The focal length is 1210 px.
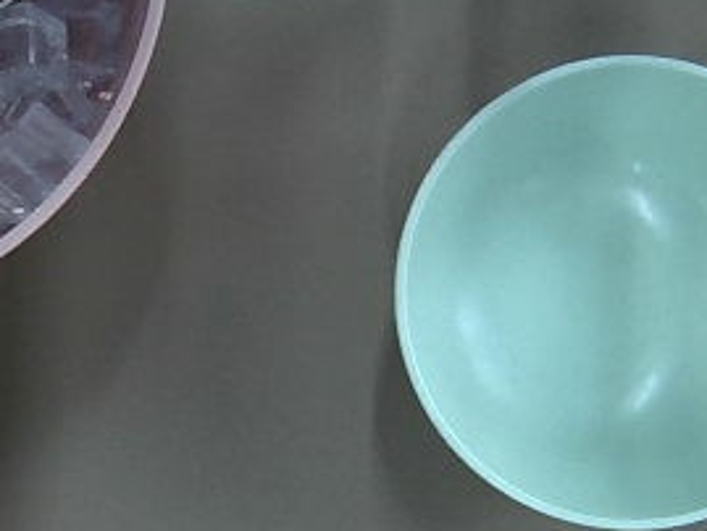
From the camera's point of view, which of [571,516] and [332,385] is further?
[332,385]

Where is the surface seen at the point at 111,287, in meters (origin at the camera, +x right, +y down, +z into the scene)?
(-0.079, 0.007, 0.395)

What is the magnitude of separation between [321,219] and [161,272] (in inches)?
2.19

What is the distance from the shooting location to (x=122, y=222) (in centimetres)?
39.8

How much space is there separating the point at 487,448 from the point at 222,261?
0.106 metres

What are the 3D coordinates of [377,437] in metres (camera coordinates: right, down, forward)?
(0.008, 0.057, 0.400)

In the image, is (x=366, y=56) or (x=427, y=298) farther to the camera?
(x=366, y=56)

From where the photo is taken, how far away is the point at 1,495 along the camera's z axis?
38.2 cm

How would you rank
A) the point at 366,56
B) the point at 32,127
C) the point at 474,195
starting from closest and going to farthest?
1. the point at 32,127
2. the point at 474,195
3. the point at 366,56

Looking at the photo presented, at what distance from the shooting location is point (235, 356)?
0.397m

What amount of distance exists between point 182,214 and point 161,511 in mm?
98

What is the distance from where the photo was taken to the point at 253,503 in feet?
1.286

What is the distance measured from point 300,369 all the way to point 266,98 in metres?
0.090

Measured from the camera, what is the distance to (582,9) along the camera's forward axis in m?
0.425

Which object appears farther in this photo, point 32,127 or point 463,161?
point 463,161

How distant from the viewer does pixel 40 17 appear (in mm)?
338

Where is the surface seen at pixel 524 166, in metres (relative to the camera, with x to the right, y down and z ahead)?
(0.052, -0.030, 0.391)

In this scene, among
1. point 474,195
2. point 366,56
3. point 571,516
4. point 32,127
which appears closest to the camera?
point 32,127

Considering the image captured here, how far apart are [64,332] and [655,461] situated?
192mm

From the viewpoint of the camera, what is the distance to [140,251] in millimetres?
397

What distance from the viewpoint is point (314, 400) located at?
0.399m

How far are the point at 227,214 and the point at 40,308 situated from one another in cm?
6.9

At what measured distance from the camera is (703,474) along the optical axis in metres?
0.372
